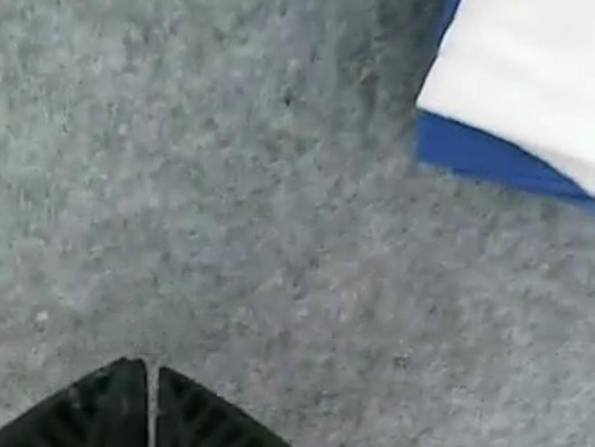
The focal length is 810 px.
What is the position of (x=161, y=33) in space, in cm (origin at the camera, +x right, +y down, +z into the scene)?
(-3.3, -4.7, 19.9)

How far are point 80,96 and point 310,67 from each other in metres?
0.06

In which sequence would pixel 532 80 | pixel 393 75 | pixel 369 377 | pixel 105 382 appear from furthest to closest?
1. pixel 369 377
2. pixel 393 75
3. pixel 532 80
4. pixel 105 382

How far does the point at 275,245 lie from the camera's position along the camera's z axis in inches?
8.65

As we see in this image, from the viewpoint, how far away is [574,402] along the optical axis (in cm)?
24.7

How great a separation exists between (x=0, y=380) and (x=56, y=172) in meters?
0.06

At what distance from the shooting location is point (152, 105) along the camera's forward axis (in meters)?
0.20

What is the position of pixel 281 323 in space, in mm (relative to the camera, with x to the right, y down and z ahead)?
(-5, 28, 227)

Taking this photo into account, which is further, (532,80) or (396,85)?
(396,85)

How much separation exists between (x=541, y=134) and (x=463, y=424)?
10.6 centimetres

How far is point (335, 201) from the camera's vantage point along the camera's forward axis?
218mm

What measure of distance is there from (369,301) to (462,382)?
0.04m

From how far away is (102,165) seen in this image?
0.21 meters

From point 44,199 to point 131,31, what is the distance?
0.05m

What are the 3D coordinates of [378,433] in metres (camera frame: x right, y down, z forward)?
(0.024, 0.062, 0.242)

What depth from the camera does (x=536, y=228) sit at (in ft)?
0.75

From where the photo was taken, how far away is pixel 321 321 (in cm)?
22.9

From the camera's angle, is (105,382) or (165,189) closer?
(105,382)

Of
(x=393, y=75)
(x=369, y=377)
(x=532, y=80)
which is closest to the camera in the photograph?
(x=532, y=80)

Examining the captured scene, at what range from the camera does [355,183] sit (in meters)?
0.22

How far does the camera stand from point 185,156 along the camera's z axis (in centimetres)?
20.9

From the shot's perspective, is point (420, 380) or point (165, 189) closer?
point (165, 189)
